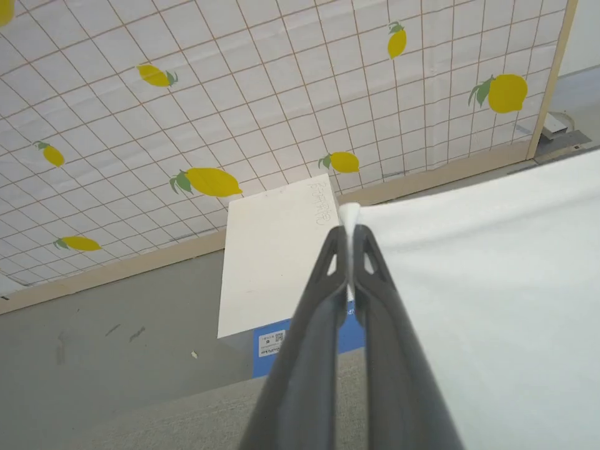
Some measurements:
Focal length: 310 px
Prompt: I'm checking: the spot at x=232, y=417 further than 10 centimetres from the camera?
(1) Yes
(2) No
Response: (1) Yes

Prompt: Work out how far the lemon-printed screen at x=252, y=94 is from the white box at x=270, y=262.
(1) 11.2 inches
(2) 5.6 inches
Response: (1) 11.2 inches

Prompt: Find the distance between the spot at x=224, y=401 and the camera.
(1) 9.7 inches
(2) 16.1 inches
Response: (1) 9.7 inches

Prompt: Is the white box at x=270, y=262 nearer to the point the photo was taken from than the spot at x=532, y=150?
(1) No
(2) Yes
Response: (2) Yes

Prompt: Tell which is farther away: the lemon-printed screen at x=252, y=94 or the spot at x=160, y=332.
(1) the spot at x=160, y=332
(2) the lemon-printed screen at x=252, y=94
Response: (1) the spot at x=160, y=332

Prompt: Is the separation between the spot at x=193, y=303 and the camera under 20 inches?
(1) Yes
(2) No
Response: (2) No

